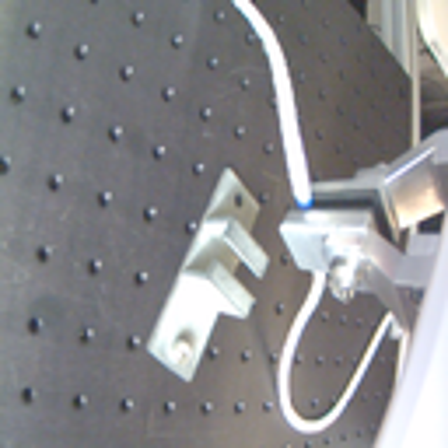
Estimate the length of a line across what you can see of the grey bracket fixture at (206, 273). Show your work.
True span ≈ 3.7 cm
Endpoints: (182, 263), (246, 291)
Apparent span = √((246 − 182)² + (291 − 263)²) = 70 px
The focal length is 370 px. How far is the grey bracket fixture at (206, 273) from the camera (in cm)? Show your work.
Depth = focal length × true span / apparent span = 370 × 3.7 / 70 = 19.6 cm
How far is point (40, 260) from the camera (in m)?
0.154
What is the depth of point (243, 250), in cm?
18.8
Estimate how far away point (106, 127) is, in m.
0.174
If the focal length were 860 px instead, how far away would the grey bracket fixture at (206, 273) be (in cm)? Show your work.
Depth = focal length × true span / apparent span = 860 × 3.7 / 70 = 45.5 cm
